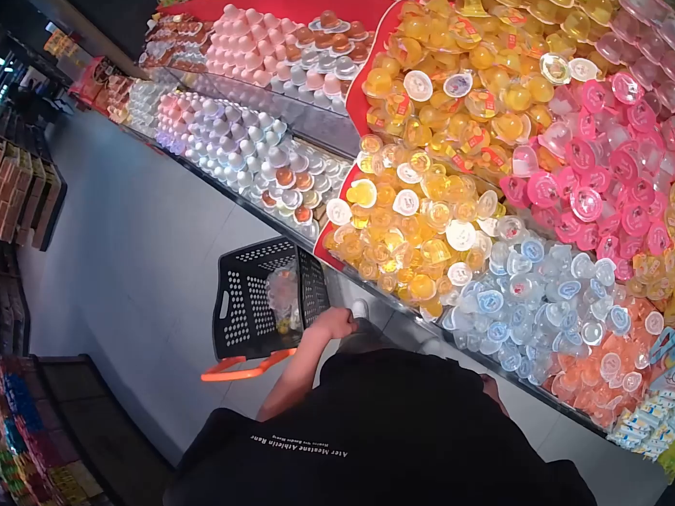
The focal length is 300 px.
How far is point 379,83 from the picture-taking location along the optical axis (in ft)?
1.43

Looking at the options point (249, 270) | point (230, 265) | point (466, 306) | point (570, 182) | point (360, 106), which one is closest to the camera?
point (570, 182)

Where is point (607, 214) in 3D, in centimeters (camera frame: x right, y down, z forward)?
(46.1, -7.1, 34.5)

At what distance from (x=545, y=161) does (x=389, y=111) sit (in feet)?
0.91

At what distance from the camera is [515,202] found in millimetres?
436

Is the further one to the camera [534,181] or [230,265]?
[230,265]

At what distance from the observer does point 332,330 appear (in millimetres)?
584

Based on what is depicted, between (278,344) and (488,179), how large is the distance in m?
1.33

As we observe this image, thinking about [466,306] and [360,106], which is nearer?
[360,106]

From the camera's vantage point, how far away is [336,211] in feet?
2.02

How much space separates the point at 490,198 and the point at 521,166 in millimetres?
84

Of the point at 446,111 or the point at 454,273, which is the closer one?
the point at 446,111

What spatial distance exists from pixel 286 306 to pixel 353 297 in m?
0.39

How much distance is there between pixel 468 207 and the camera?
0.48 meters

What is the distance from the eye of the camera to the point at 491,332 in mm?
520

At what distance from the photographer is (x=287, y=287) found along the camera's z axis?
1.43m

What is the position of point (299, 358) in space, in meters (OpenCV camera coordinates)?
(-0.073, 0.197, 0.526)

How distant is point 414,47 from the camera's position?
1.281 ft

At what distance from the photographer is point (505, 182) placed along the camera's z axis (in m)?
0.43

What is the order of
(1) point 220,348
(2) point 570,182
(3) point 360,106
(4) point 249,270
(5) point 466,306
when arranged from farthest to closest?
(4) point 249,270
(1) point 220,348
(5) point 466,306
(3) point 360,106
(2) point 570,182

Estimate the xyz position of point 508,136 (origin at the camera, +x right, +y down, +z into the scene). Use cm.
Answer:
(27.3, -19.0, 39.3)

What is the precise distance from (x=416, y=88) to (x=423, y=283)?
36.8cm

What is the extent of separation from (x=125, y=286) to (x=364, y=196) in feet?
6.32
